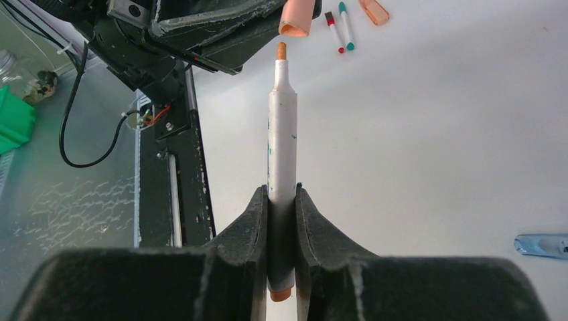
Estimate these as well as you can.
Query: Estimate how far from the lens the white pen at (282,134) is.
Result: 118 mm
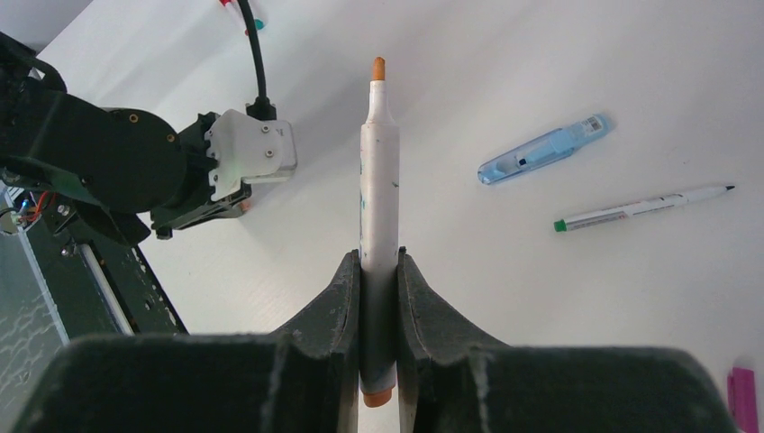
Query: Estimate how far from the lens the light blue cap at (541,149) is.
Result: 345 mm
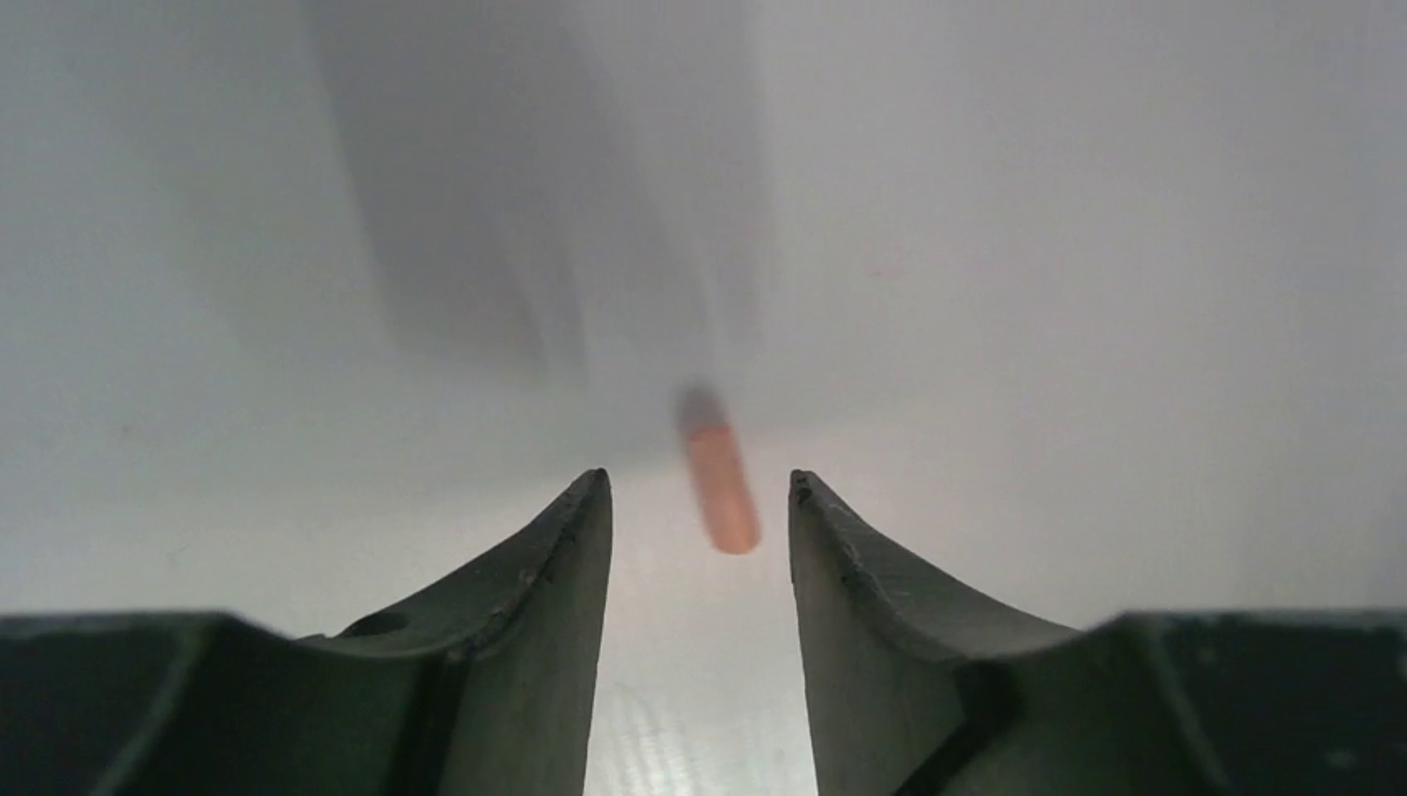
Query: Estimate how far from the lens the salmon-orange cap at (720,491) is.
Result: 180 mm
